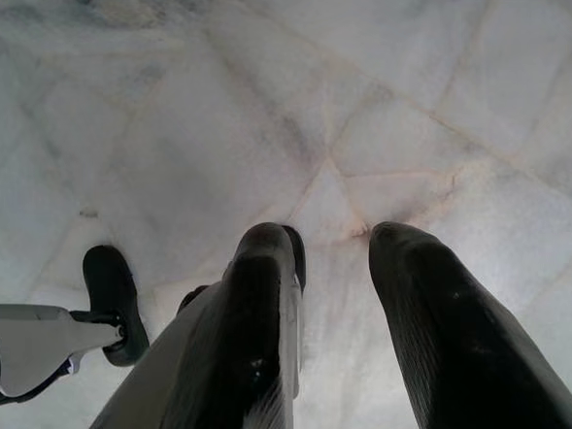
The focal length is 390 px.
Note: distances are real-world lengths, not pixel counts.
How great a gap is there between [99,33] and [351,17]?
1.409 ft

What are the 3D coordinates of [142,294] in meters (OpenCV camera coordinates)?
(-0.241, 0.135, 0.662)

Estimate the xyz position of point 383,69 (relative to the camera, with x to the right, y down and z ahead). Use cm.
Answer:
(16.0, -23.9, 64.0)

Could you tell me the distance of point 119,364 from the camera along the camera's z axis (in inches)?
25.10

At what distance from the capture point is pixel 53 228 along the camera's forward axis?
2.204 feet

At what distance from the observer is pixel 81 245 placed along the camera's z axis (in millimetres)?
669

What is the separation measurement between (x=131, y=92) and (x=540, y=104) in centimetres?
67.7

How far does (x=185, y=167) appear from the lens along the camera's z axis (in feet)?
2.157

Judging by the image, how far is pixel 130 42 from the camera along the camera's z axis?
666 mm

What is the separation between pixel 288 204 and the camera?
0.645 m

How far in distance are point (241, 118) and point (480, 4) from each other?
0.436 m

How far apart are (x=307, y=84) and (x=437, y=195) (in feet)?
0.917

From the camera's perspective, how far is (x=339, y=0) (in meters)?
0.647

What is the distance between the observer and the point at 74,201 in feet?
2.197

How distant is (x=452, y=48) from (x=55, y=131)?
68.1 cm

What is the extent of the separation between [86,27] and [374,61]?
495 mm

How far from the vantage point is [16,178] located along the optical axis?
2.221ft

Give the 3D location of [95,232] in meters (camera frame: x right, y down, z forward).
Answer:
(-0.322, 0.030, 0.667)
